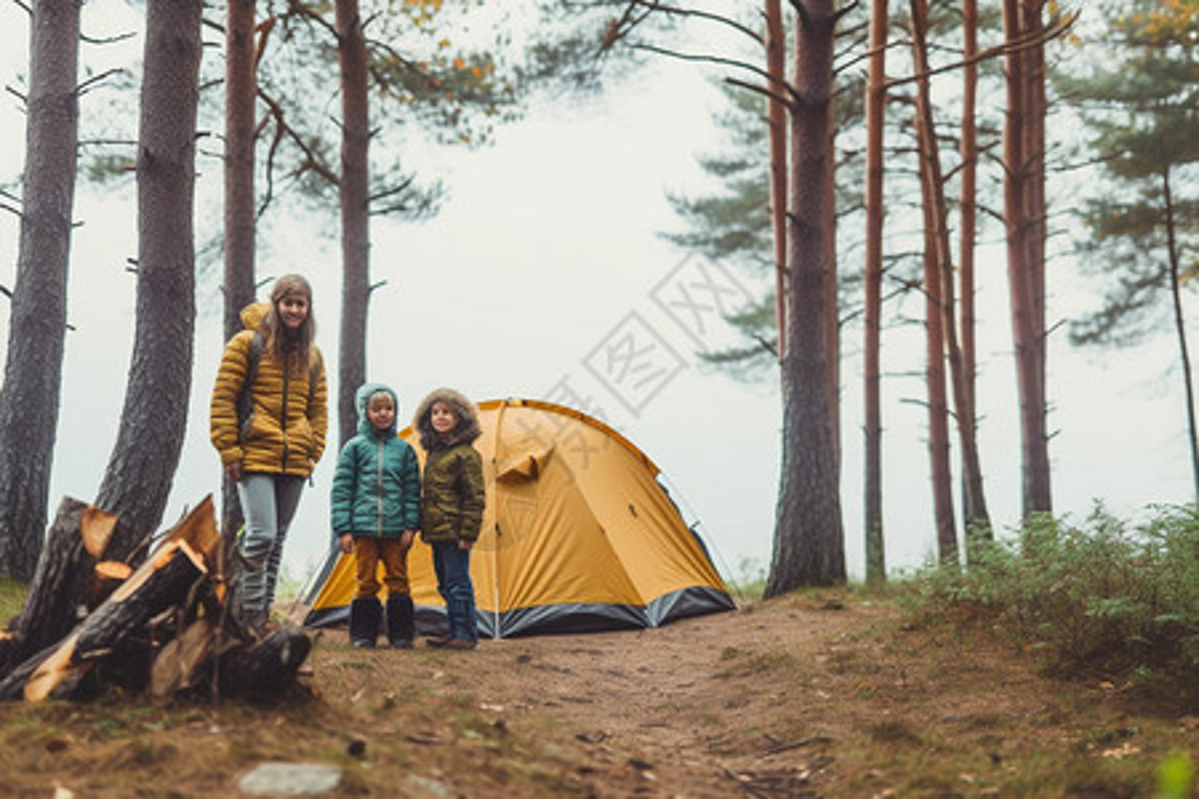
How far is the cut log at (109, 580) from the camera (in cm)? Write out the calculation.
Edge pixels: (91, 601), (130, 565)
True size ≈ 21.5 cm
Size in pixels = sqrt((130 - 91)^2 + (601 - 565)^2) = 53 px
Focal length ≈ 1020 px
Depth = focal length * true size / size in pixels = 1020 * 21.5 / 53 = 413.8 cm
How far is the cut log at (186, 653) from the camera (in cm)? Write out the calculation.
Edge pixels: (203, 618), (160, 697)
True size ≈ 32.5 cm
Size in pixels = sqrt((203 - 160)^2 + (697 - 618)^2) = 90 px
Depth = focal length * true size / size in pixels = 1020 * 32.5 / 90 = 368.3 cm
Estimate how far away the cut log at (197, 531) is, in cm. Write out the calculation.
Edge pixels: (208, 493), (208, 568)
True size ≈ 30.1 cm
Size in pixels = 568 - 493 = 75 px
Depth = focal length * true size / size in pixels = 1020 * 30.1 / 75 = 409.4 cm
